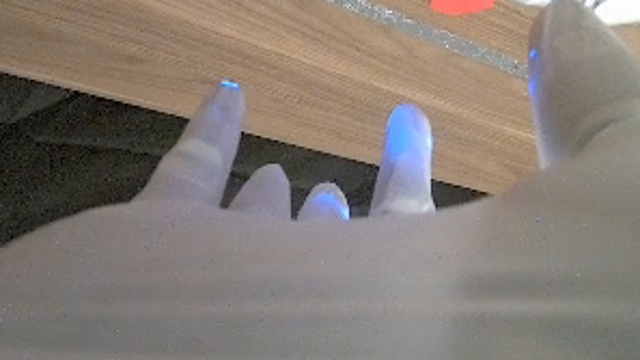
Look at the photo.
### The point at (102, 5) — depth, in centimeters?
45.3 centimeters from the camera.

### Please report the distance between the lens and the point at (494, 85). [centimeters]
55.8 centimeters.

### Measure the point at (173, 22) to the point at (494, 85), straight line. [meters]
It comes to 0.360 meters.

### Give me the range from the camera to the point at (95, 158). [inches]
The camera is 22.0 inches from the point at (95, 158).

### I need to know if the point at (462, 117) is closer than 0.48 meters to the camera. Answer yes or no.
No

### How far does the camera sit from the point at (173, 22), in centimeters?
Maybe 47.2 centimeters.

